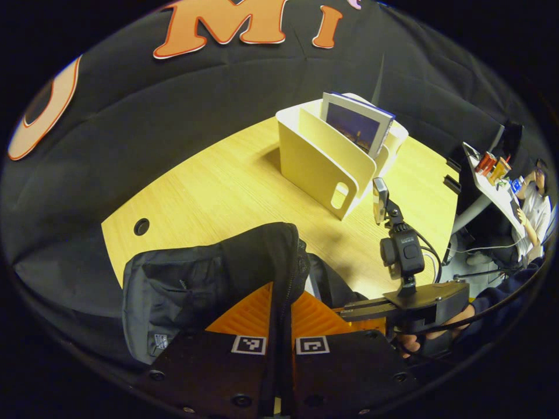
<question>How much distance separates the camera from pixel (298, 176) (inches)? Just the number.</question>
<answer>17.2</answer>
<question>From where this photo was taken, how far away is the black schoolbag near (184, 284) (inches)? Just the number.</question>
<answer>11.0</answer>
<question>Camera-to-pixel (212, 184) range (inches)? Just the number.</question>
<answer>18.9</answer>
